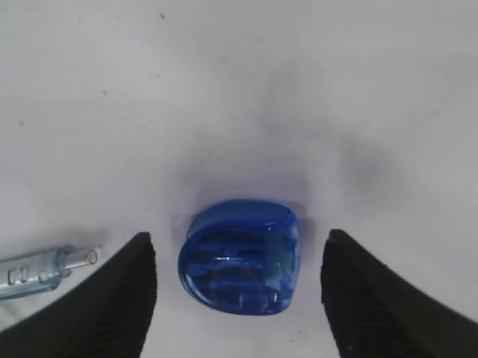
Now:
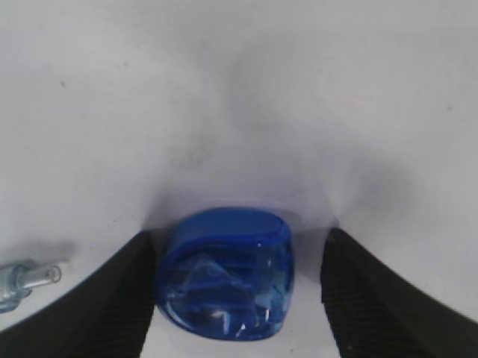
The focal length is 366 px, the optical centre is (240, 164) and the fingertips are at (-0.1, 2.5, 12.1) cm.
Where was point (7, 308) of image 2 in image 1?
[49, 287]
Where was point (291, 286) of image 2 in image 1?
[297, 267]
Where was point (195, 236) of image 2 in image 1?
[214, 220]
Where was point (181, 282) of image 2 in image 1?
[202, 261]
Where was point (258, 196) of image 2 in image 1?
[269, 190]
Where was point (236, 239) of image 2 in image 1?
[249, 222]
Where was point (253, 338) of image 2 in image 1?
[264, 313]
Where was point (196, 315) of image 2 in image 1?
[214, 292]
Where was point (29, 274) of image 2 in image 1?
[69, 257]
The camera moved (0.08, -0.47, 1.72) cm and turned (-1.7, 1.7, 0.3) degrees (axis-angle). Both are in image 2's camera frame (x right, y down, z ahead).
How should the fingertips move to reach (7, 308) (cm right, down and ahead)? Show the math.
In image 1: (49, 287)
Lens distortion: small
Corrected for the turn = (49, 287) rotated by (1.7, -1.7, -0.3) degrees = (38, 278)
Disparity in x = 38 - 7 = 31 px
Pixels from centre = 38 - 240 = -202 px
Depth = (focal length × move right - pixels from centre × move ahead) / disparity = (366 × 0.08 - (-202) × 1.72) / 31 = (29.28 - (-347.44)) / 31 = 376.72 / 31 = 12.2 cm
Right of the camera = (x - centre x) × depth / focal length = (7 - 240) × 12.2 / 366 = -7.8 cm
Down from the camera = (y - centre y) × depth / focal length = (308 - 164) × 12.2 / 366 = 4.8 cm
From the fingertips = (right, down, depth) - fingertips = (-7.8, 4.8, 12.2) - (-0.1, 2.5, 12.1) = (-7.7, 2.3, 0.1) cm
Between the fingers? no
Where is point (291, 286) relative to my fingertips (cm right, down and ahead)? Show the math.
In image 1: (297, 267)
Lens distortion: small
Corrected for the turn = (297, 267) rotated by (1.7, -1.7, -0.3) degrees = (286, 255)
Disparity in y = 255 - 286 = -31 px
Pixels from centre = 255 - 164 = 91 px
Depth = (focal length × move down - pixels from centre × move ahead) / disparity = (366 × (-0.47) - 91 × 1.72) / (-31) = (-172.02 - 156.52) / (-31) = -328.54 / (-31) = 10.6 cm
Right of the camera = (x - centre x) × depth / focal length = (291 - 240) × 10.6 / 366 = 1.5 cm
Down from the camera = (y - centre y) × depth / focal length = (286 - 164) × 10.6 / 366 = 3.5 cm
From the fingertips = (right, down, depth) - fingertips = (1.5, 3.5, 10.6) - (-0.1, 2.5, 12.1) = (1.6, 1.0, -1.5) cm
Between the fingers? yes
